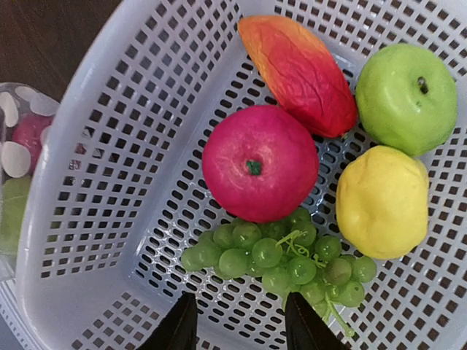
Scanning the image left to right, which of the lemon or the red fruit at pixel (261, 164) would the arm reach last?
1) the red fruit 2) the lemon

2

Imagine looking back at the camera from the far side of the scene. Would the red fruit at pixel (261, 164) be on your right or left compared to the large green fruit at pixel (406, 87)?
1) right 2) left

1

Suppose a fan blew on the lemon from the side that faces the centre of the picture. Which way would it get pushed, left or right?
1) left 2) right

2

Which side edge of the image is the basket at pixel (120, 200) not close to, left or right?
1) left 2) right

2

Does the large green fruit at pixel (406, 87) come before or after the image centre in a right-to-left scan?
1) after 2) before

2

